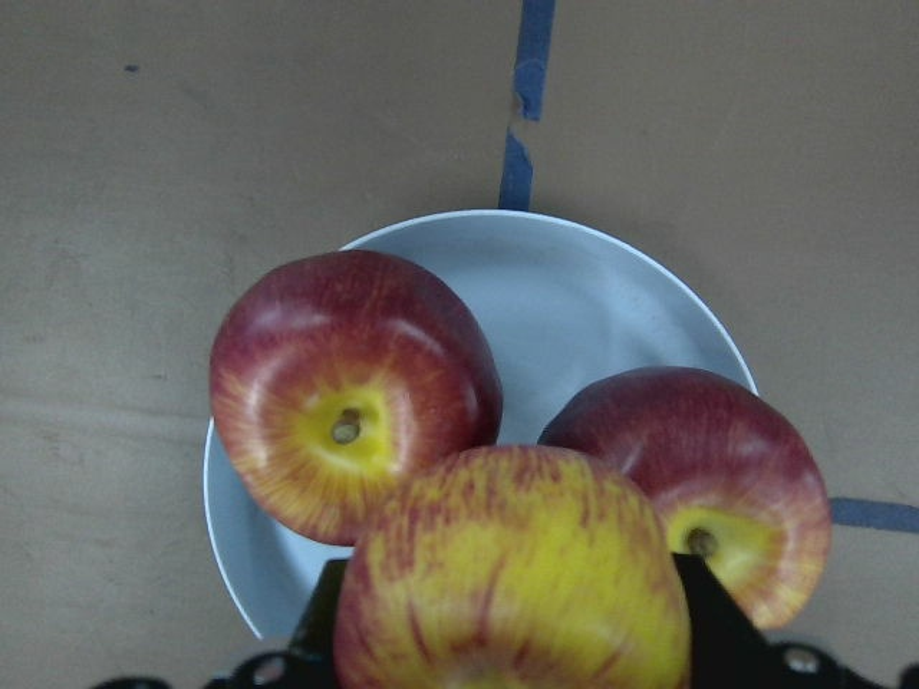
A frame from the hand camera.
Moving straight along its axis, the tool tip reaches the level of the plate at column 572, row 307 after 6.6 cm.
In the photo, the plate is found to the right of the gripper.
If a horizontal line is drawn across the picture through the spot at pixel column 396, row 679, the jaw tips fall above it.
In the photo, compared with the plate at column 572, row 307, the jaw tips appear lower.
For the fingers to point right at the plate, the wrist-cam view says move up.
